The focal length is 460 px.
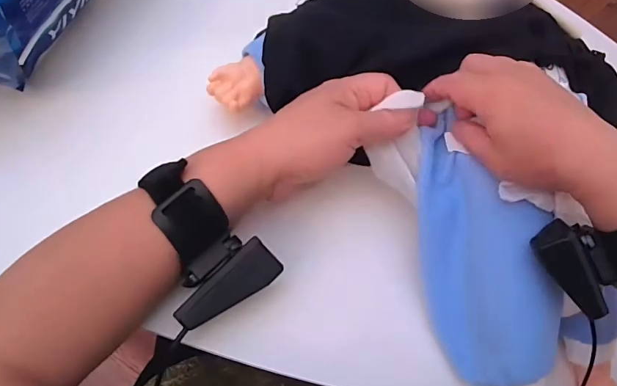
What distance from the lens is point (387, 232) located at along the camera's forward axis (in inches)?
12.74

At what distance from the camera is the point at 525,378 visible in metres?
0.279

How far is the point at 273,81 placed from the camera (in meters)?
0.307

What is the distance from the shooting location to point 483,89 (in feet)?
0.860

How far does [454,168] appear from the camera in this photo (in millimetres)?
309

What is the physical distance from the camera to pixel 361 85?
0.948 feet

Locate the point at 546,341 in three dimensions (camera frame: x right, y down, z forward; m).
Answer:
(0.166, 0.106, 0.276)

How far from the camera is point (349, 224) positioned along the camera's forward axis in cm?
32.2

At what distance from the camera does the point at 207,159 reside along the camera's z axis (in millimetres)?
253

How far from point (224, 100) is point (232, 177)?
0.084 meters

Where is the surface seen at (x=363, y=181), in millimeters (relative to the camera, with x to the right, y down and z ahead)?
(40, -8, 327)

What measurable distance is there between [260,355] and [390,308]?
0.098m

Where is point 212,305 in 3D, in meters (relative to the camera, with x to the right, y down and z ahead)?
(-0.058, 0.065, 0.259)

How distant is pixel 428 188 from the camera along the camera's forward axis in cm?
30.5
